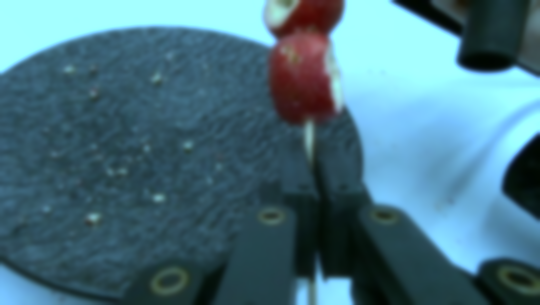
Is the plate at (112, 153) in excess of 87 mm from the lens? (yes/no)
yes
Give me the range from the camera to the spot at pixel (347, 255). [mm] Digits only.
79
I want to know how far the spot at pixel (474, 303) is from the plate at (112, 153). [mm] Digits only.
170
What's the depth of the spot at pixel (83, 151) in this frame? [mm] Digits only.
167
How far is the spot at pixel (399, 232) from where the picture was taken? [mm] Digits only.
65
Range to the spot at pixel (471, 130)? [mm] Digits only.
266
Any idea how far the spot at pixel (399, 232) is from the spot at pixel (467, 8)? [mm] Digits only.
138
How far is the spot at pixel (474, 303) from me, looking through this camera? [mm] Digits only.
48
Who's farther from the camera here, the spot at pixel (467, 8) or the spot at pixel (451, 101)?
spot at pixel (451, 101)
